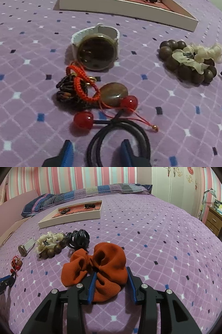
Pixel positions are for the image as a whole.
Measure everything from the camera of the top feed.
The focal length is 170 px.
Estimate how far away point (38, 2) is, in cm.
34.4
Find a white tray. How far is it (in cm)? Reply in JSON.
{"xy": [122, 8], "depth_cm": 31.5}
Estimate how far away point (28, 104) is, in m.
0.142
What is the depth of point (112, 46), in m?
0.171
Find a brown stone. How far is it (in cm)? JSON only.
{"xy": [114, 92], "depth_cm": 15.1}
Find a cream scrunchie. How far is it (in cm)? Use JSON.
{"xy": [202, 53], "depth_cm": 17.2}
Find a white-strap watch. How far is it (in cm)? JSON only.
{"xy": [95, 49], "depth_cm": 17.3}
